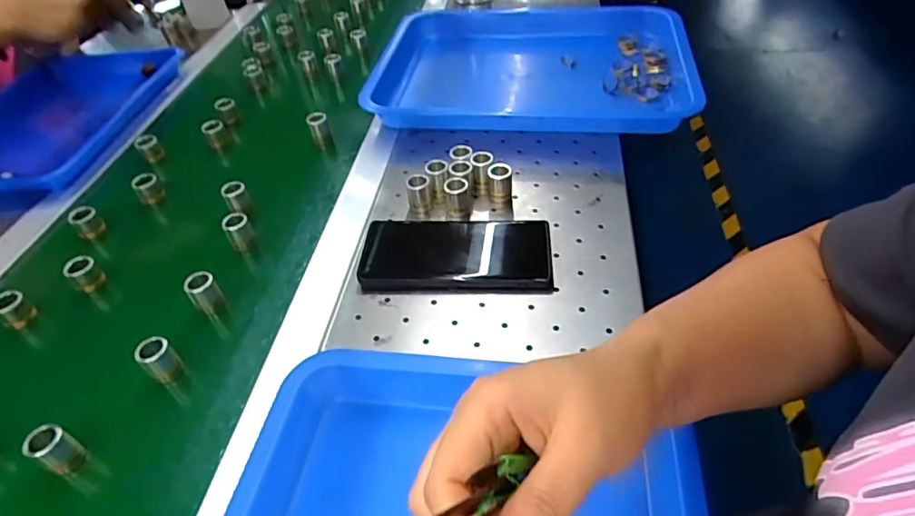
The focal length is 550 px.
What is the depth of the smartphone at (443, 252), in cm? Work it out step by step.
Edges: (359, 257), (551, 257)
Actual size across the line of sight ≈ 16.8 cm
Size in the image = 551 − 359 = 192 px
Distance from the camera = focal length × actual size / size in the image = 550 × 16.8 / 192 = 48.1 cm
